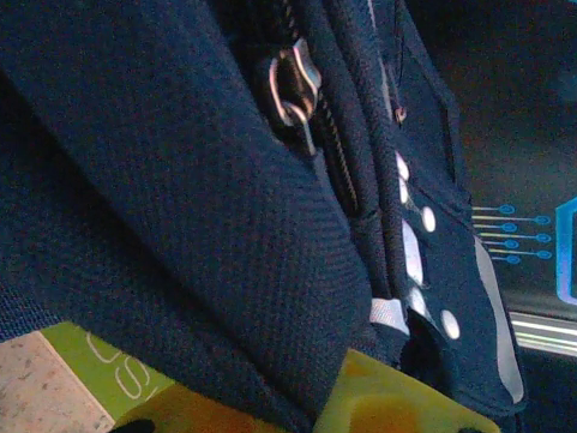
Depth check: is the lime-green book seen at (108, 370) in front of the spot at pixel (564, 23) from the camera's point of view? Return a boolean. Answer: true
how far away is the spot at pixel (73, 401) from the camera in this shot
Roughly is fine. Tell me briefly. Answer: 18 cm, roughly.
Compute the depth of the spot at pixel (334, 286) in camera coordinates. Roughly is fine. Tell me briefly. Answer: 7 cm, roughly.
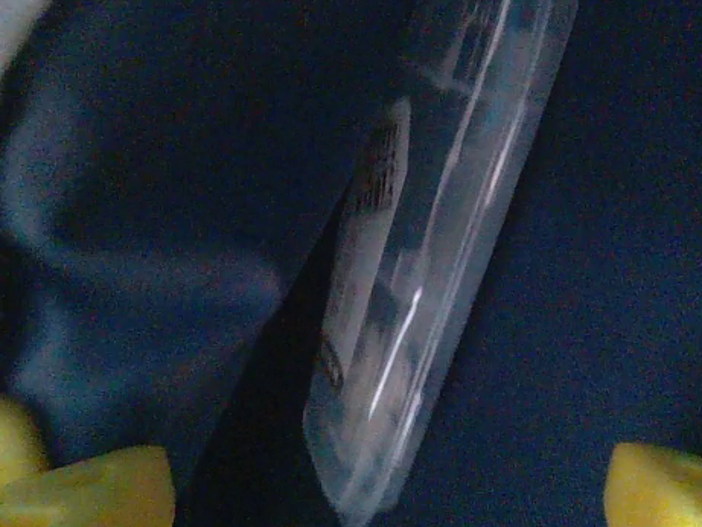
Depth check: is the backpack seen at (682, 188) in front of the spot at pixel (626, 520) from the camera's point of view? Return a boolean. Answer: false
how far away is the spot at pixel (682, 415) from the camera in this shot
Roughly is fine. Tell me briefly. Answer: 11 cm, roughly.
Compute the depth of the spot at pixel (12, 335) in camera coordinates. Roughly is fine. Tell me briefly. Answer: 9 cm, roughly.
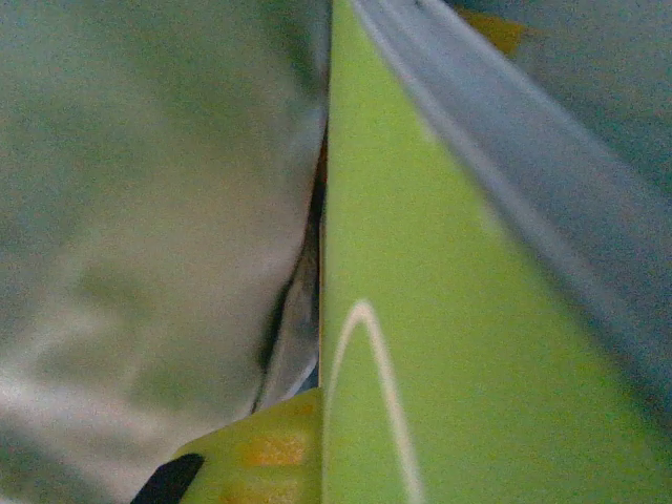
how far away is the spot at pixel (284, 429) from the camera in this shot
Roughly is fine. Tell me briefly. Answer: 7 cm, roughly.
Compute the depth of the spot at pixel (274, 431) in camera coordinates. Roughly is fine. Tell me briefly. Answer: 7 cm, roughly.
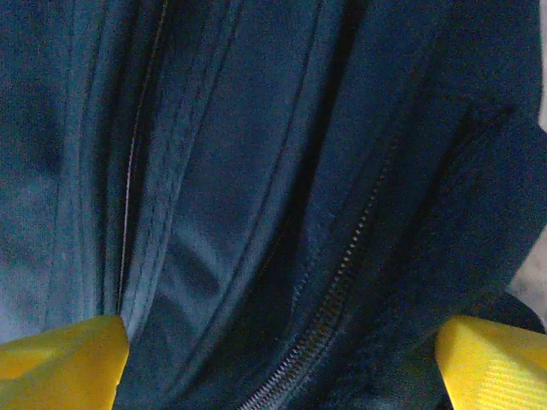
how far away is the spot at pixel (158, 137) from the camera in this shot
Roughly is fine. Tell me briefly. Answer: 12 cm, roughly.
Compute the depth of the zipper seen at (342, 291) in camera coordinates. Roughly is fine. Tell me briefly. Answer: 9 cm, roughly.
